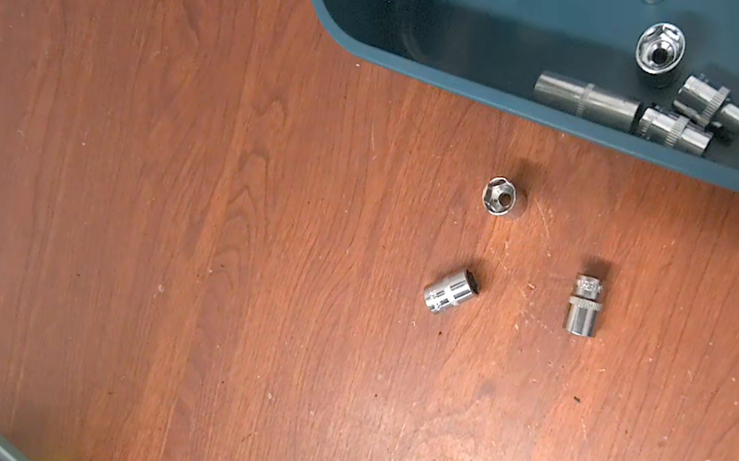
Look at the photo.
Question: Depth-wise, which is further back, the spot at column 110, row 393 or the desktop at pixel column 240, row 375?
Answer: Of the spot at column 110, row 393 and the desktop at pixel column 240, row 375, the camera is farther from the spot at column 110, row 393.

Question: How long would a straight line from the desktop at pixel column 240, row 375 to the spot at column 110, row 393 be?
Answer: Measured point to point, the desktop at pixel column 240, row 375 and the spot at column 110, row 393 are 121 mm apart.

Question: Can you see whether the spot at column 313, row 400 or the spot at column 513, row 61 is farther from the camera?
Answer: Of the spot at column 313, row 400 and the spot at column 513, row 61, the one sitting further away is the spot at column 313, row 400.

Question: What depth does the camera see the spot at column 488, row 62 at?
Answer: The spot at column 488, row 62 has a depth from the camera of 257 mm.

